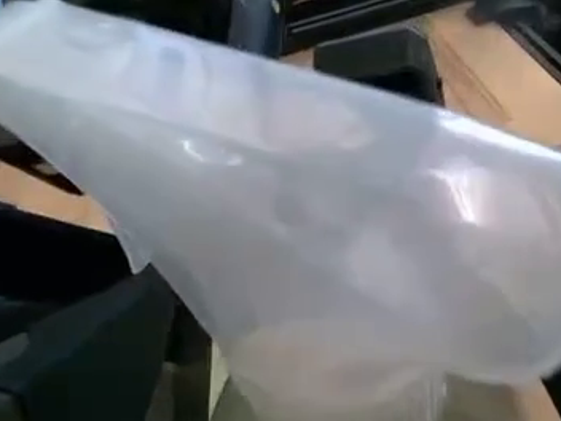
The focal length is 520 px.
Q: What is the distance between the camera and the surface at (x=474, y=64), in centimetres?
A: 43.2 cm
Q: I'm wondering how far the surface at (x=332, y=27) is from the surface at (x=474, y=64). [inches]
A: 5.6 in
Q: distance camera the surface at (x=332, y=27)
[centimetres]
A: 49.6 cm
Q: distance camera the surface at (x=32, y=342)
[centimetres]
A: 7.3 cm
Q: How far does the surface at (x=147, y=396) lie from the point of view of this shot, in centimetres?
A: 9.5 cm
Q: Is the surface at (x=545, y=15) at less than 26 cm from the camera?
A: No
